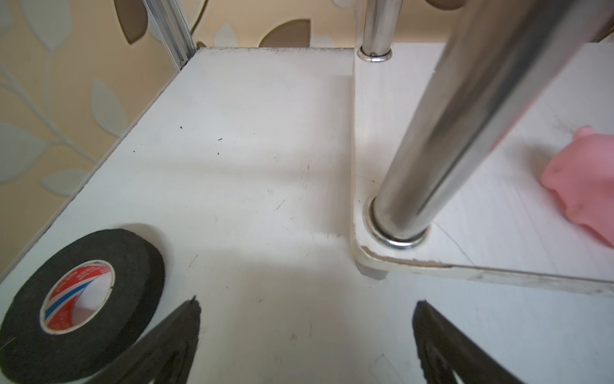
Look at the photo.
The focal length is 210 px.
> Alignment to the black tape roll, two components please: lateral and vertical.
Adjust 0.136 meters left and 0.044 meters down.
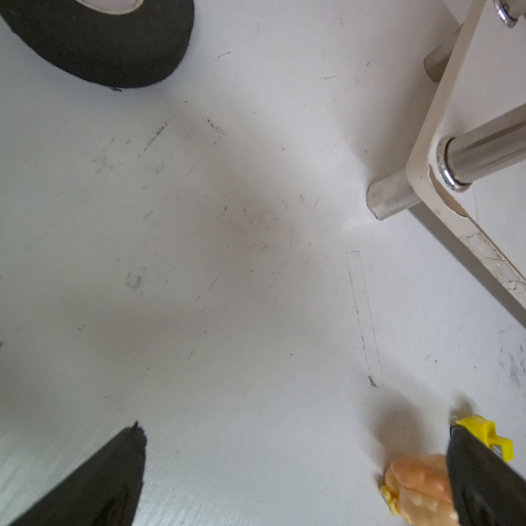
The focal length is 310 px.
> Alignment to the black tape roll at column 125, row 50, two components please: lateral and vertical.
Adjust 0.081 meters left and 0.111 meters up.
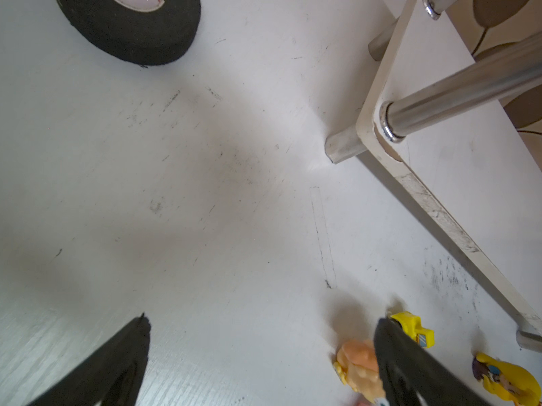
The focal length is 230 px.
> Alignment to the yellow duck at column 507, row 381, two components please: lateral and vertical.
Adjust 0.311 meters right and 0.231 meters down.
